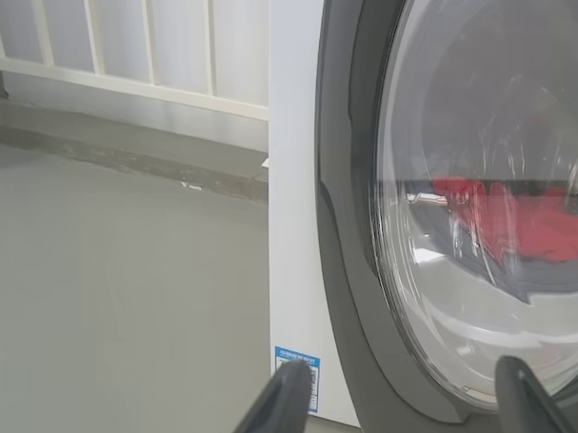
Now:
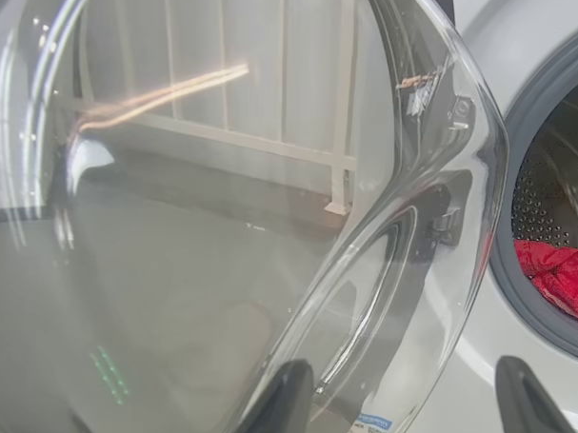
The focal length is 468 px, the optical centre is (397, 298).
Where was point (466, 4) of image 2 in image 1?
out of view
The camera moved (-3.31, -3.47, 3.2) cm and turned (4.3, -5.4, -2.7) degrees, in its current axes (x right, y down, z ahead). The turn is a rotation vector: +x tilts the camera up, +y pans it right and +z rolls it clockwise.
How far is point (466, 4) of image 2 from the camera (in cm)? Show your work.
In image 1: out of view, so can't triangulate
Depth by eye: about 36.9 cm
